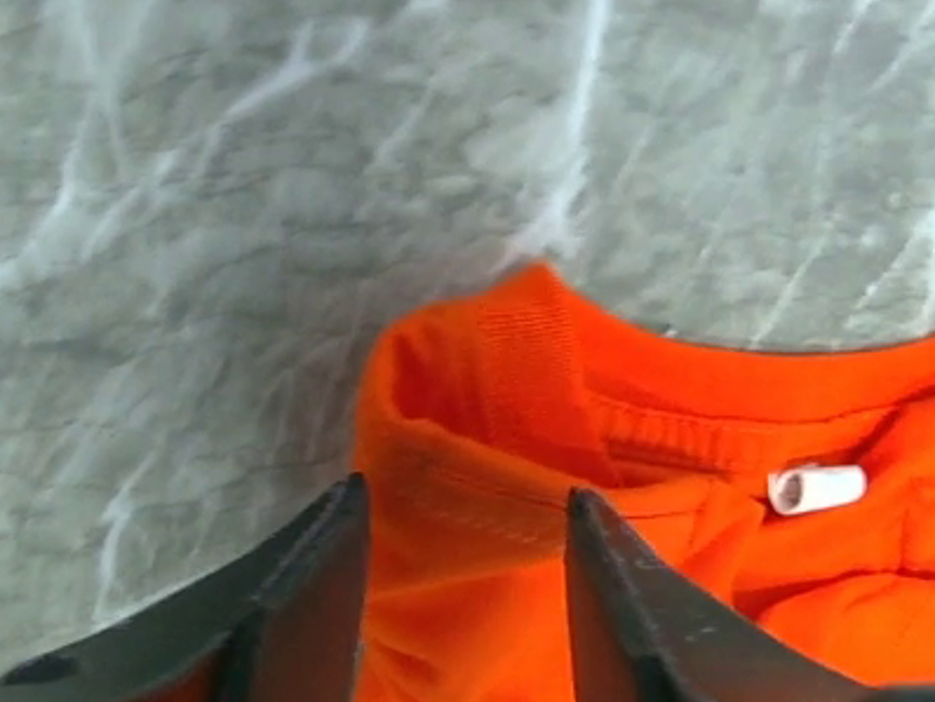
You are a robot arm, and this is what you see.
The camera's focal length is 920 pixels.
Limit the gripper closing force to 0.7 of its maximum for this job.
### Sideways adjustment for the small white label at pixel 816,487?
8.0 cm right

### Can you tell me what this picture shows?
A gripper's two dark fingers are positioned over a crumpled orange-red cloth garment with a small white curled tag, lying on a grey surface with whitish marble-like veins.

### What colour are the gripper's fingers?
Black

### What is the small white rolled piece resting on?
The bright orange fabric

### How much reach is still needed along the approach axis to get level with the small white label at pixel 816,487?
Roughly 4.1 cm

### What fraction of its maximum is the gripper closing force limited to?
0.7 of maximum

